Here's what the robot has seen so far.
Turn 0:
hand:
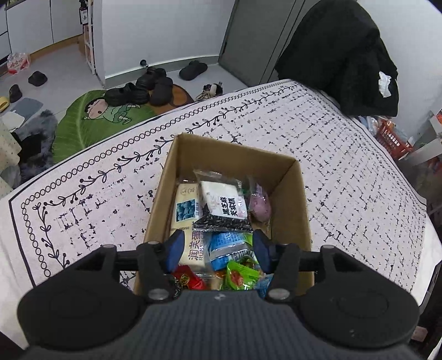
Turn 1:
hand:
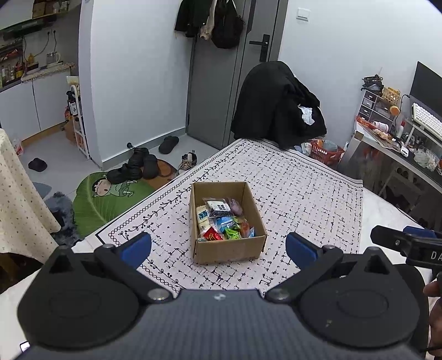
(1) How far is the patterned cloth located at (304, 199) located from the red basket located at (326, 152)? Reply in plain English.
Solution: About 350 mm.
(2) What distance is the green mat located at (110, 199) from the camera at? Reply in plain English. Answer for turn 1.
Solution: Looks like 1174 mm.
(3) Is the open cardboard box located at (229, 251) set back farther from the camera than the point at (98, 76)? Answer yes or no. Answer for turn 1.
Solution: No
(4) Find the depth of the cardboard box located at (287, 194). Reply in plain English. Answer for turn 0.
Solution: 247 mm from the camera.
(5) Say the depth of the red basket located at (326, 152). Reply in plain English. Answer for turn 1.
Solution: Depth: 865 mm.
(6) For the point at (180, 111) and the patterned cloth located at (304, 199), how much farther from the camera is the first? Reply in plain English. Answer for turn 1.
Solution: It's 1135 mm farther away.
